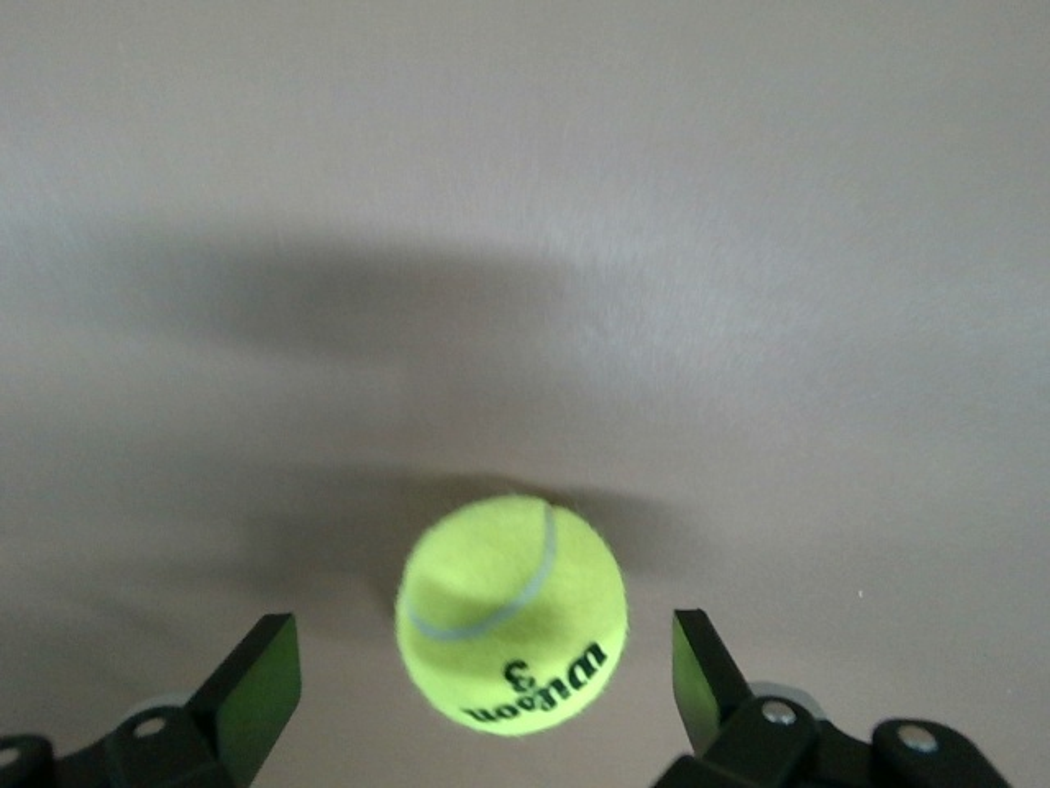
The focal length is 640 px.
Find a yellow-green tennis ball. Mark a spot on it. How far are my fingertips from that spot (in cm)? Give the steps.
Where the fingertips would meet: pixel (486, 627), depth ~ 16.4 cm
Yellow-green tennis ball: pixel (512, 600), depth ~ 16.5 cm
Ahead = object depth - fingertip depth = 16.5 - 16.4 = 0.1 cm
Right of the fingertips ~ 0.7 cm
Down from the fingertips ~ -0.7 cm
Straight-line distance = sqrt(ahead**2 + right**2 + down**2) = sqrt(0.1**2 + 0.7**2 + (-0.7)**2) = 1.0 cm
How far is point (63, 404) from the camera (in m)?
0.209
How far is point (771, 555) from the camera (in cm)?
23.0
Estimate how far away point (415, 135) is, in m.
0.203
